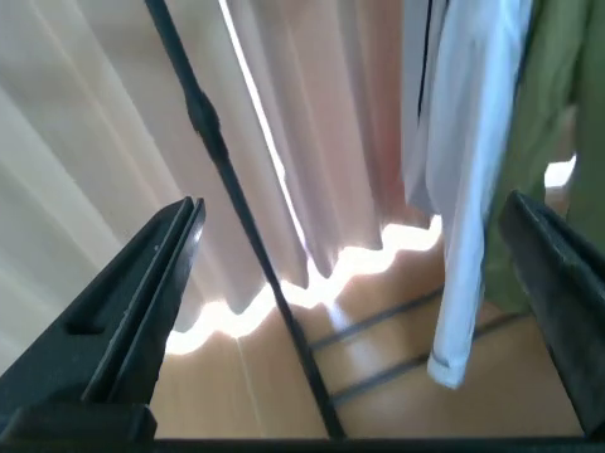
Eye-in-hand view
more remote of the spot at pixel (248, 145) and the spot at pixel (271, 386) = spot at pixel (271, 386)
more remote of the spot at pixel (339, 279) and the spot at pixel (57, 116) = spot at pixel (339, 279)
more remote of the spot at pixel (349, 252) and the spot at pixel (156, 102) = spot at pixel (349, 252)
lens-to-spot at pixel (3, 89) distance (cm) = 62.7
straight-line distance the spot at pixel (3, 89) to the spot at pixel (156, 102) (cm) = 21.8
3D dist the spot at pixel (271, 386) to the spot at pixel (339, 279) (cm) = 35.0
